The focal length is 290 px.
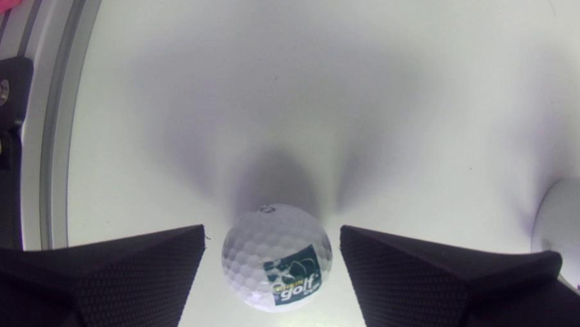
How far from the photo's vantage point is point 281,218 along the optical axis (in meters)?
0.102

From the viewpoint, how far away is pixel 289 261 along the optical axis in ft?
0.303

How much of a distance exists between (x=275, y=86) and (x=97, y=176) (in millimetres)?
109

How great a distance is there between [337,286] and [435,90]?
108mm

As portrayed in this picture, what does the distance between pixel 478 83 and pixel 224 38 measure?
0.445ft

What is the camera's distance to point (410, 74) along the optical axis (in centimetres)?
13.1

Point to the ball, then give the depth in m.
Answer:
[276, 258], 0.092 m

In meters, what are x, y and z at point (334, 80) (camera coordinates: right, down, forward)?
(0.021, -0.039, 0.133)

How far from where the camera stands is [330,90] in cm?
13.3

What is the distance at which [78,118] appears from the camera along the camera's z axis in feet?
0.454

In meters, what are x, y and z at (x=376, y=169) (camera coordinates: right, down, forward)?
(0.040, 0.003, 0.132)

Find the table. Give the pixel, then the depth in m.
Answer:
(326, 68), 0.133 m

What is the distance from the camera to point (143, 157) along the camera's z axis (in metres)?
0.137

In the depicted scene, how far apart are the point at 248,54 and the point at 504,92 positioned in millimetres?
142

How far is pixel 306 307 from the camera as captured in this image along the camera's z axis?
0.133m

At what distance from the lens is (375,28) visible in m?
0.132
